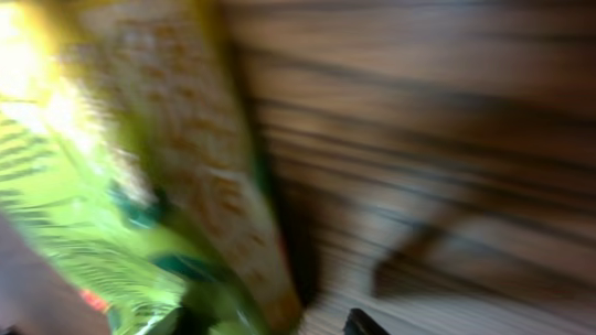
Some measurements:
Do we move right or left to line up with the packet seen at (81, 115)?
It's left for the packet seen at (81, 115).
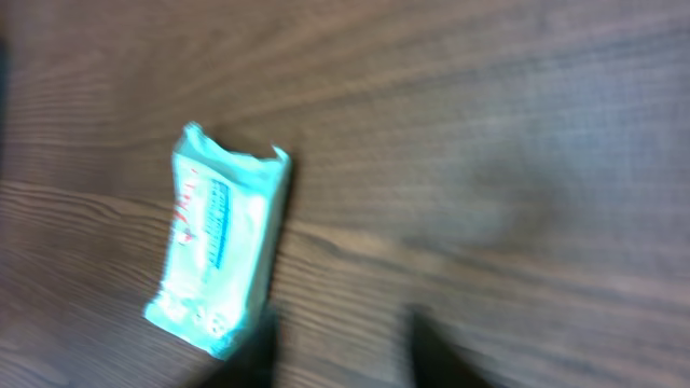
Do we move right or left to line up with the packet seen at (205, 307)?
It's left for the packet seen at (205, 307).
